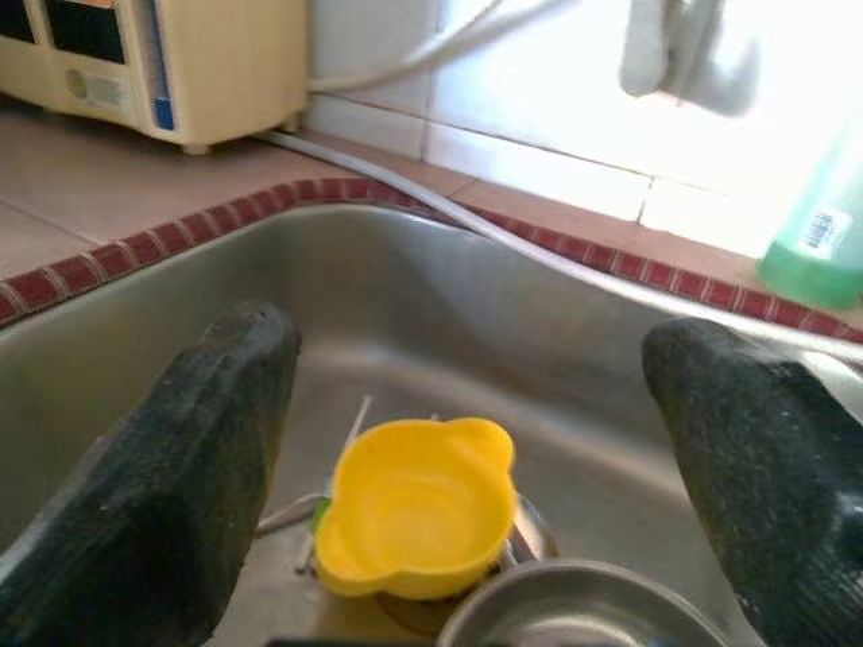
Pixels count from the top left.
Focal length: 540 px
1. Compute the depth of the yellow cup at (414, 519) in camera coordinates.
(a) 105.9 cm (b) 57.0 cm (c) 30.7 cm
c
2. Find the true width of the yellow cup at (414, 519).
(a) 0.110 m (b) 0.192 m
a
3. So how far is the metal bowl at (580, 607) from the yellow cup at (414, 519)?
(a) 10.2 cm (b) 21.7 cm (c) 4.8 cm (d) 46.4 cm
a
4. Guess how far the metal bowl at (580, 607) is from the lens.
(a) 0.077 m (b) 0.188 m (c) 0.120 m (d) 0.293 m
d
